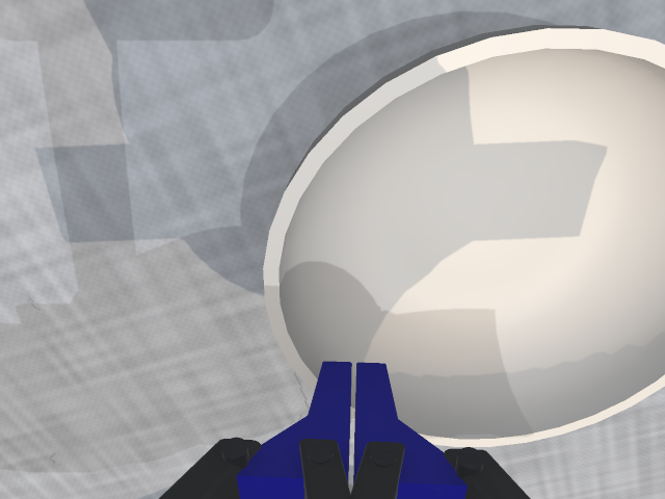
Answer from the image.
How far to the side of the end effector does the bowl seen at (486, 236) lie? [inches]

Roughly 1.2 inches to the right for the bowl seen at (486, 236).

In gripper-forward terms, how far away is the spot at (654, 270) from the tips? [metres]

0.023 metres in the pointing direction.

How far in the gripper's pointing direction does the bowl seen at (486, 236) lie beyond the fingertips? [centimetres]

It's 2.9 centimetres.

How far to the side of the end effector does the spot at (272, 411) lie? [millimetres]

About 24 millimetres to the left, I think.

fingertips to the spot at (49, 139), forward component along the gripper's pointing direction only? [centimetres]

The spot at (49, 139): 2.6 centimetres.

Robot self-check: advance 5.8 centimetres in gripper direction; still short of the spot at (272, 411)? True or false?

false

